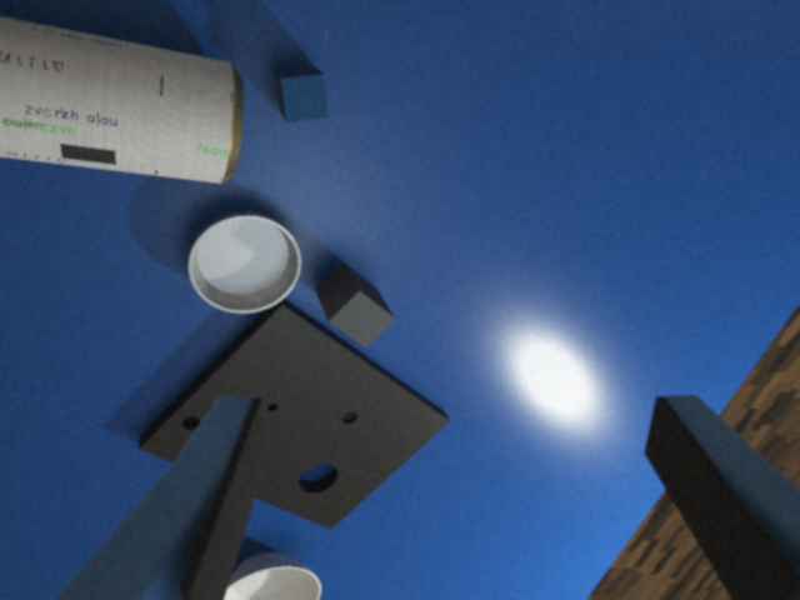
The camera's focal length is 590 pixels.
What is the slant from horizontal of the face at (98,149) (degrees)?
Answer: around 27 degrees
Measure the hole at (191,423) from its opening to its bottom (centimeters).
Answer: around 0.7 cm
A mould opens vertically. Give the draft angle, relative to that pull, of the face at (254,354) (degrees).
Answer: around 90 degrees
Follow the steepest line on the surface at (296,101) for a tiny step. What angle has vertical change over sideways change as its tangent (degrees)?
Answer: around 0 degrees
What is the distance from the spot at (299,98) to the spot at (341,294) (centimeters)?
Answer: around 11.0 cm
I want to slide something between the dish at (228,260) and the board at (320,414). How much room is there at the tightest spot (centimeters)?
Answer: around 0.6 cm
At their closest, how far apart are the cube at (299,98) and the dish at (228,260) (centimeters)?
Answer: around 5.2 cm
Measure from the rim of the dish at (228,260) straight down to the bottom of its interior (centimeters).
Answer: around 1.2 cm
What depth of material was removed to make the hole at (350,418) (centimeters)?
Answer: around 0.4 cm
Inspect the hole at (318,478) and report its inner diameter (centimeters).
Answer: around 2.9 cm
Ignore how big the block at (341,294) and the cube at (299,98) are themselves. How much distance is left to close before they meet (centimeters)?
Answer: around 9.2 cm
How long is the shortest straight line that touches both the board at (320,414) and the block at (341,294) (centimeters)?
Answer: around 1.5 cm
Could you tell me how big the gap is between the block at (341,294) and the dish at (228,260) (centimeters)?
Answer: around 2.0 cm
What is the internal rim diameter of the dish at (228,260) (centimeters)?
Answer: around 5.6 cm
